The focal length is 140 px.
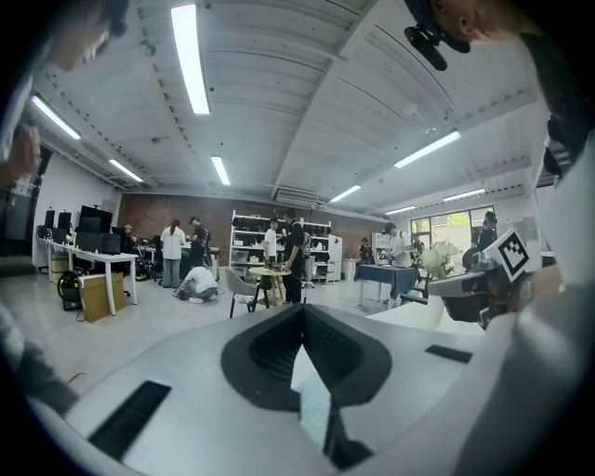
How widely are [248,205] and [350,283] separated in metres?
4.19

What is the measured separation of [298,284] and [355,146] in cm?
263.6

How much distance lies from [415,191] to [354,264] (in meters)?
3.14

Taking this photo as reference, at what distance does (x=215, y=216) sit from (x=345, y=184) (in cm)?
405.0

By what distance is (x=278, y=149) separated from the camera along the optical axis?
2432 millimetres

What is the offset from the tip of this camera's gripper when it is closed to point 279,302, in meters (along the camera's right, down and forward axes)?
(-0.306, 0.872, 1.758)

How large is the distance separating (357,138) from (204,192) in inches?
173.72

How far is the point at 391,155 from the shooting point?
89.02 inches

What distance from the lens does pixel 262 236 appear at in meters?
3.94

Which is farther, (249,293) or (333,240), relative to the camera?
(333,240)

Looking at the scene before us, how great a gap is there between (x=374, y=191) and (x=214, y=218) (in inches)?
196.97

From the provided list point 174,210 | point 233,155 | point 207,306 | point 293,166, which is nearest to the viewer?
point 207,306

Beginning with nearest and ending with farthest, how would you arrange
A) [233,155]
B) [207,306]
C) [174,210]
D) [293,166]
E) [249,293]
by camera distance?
[249,293]
[207,306]
[233,155]
[293,166]
[174,210]

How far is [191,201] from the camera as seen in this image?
3749 millimetres

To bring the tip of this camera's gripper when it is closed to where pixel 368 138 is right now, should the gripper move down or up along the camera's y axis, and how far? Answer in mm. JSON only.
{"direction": "up", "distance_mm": 1728}

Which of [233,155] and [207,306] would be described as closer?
[207,306]

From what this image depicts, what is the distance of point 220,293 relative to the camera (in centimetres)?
263.0

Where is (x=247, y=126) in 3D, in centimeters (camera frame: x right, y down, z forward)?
(-84.5, -177.5, 183.2)

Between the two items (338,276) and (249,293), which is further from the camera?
(338,276)

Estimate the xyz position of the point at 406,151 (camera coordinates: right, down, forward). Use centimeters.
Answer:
(200.2, -163.1, 202.5)

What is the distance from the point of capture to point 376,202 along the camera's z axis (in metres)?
4.64

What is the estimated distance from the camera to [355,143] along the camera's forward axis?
2.13 meters

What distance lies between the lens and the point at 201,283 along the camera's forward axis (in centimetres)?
198.4

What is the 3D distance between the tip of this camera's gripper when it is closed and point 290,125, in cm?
249.7

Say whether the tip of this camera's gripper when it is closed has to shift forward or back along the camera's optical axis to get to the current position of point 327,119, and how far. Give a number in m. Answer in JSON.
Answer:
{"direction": "forward", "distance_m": 1.574}

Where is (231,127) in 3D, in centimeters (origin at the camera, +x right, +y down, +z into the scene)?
(-111.3, -178.4, 180.6)

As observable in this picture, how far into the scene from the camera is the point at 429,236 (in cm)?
394.7
